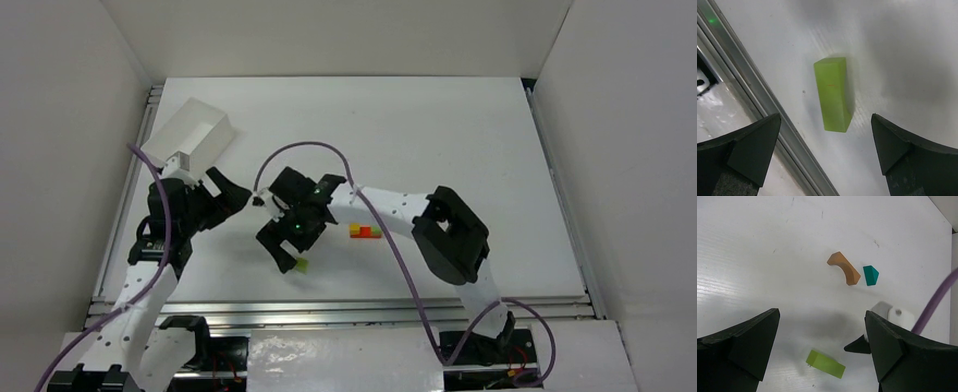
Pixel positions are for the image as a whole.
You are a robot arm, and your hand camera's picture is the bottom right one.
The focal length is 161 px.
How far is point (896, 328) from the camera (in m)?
0.097
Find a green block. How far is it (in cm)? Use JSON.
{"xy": [825, 363], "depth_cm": 28.7}
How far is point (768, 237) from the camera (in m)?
0.258
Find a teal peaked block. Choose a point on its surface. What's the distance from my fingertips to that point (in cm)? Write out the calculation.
Where the fingertips would meet: pixel (820, 313), depth ≈ 14.9 cm
Teal peaked block: pixel (870, 275), depth ≈ 37.8 cm
Ahead = object depth - fingertip depth = 37.8 - 14.9 = 22.9 cm
Right of the fingertips ≈ 10.8 cm
Down from the fingertips ≈ -6.4 cm
Straight-line distance = sqrt(ahead^2 + right^2 + down^2) = sqrt(22.9^2 + 10.8^2 + (-6.4)^2) = 26.1 cm
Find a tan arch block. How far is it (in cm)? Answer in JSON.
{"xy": [845, 268], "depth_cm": 34.0}
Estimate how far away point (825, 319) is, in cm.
31.9
